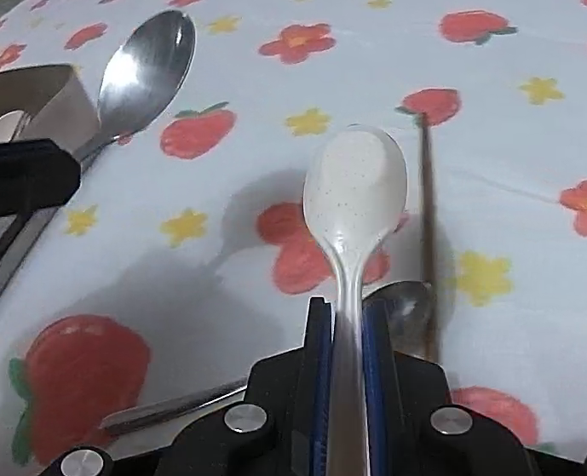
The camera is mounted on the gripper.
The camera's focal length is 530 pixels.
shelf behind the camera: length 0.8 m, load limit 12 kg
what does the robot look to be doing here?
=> picking up or moving utensils
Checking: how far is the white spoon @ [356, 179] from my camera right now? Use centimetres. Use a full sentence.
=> The range from the camera to the white spoon @ [356, 179] is 14.8 cm.
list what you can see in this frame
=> spoons, a thin brown stick, a patterned cloth, a container edge, gripper parts
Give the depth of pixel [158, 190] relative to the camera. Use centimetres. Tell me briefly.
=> Judging by eye, pixel [158, 190] is 29.0 cm from the camera.
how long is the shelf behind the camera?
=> The shelf behind the camera is 0.8 m long.
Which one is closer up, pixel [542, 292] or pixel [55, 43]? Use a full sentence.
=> Between pixel [542, 292] and pixel [55, 43], the one closer to the camera is pixel [542, 292].
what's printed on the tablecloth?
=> red fruit, flowers and yellow stars
